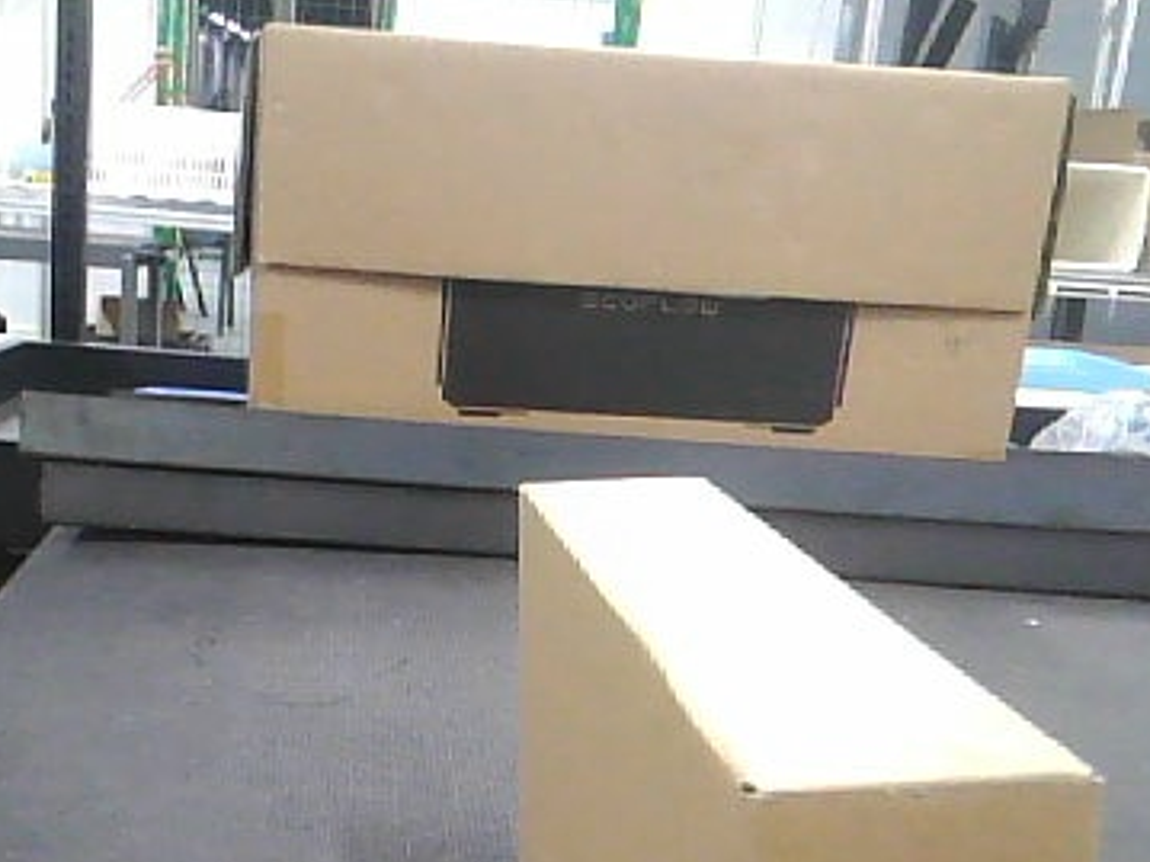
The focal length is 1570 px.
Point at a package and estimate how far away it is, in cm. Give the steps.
Position in the image: (523, 235)
Edges: (250, 215), (1039, 270)
Apparent span = √((1039 - 250)² + (270 - 215)²) = 791 px
Actual span ≈ 47.3 cm
Distance from the camera = focal length × actual span / apparent span = 1570 × 47.3 / 791 = 93.9 cm
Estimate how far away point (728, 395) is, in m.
0.97
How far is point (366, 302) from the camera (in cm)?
94.0
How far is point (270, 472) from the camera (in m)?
0.94
